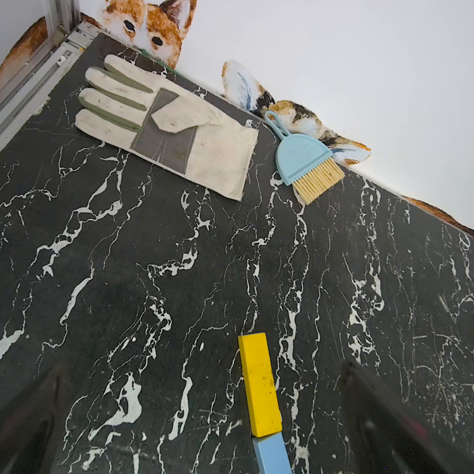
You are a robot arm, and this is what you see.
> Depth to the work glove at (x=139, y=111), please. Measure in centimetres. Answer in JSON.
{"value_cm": 38.7}
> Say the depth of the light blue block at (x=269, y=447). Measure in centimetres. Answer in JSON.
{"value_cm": 27.5}
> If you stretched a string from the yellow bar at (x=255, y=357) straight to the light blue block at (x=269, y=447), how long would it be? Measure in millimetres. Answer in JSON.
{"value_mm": 76}
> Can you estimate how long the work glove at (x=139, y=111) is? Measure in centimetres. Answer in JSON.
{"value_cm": 24.4}
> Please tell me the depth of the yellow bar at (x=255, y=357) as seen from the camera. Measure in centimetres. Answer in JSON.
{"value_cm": 30.4}
